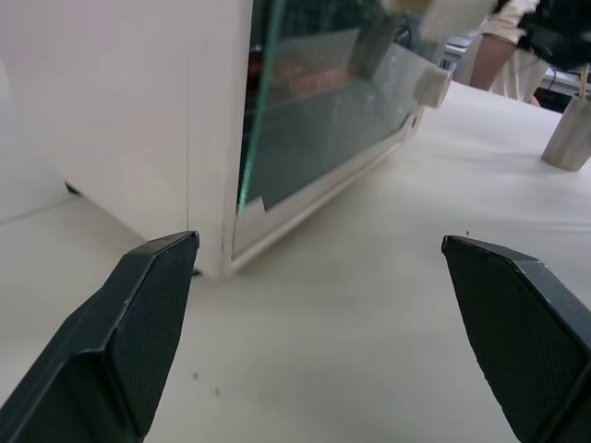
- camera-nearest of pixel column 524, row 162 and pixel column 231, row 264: Pixel column 231, row 264
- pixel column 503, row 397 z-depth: 7.3 cm
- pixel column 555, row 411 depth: 6.1 cm
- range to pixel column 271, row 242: 20.8 cm
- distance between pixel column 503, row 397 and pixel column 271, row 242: 14.8 cm
